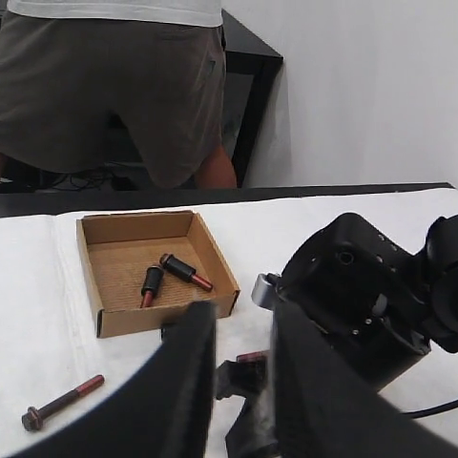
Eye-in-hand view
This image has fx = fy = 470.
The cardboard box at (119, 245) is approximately 6.2 in in width.
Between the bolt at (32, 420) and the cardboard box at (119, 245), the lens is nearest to the bolt.
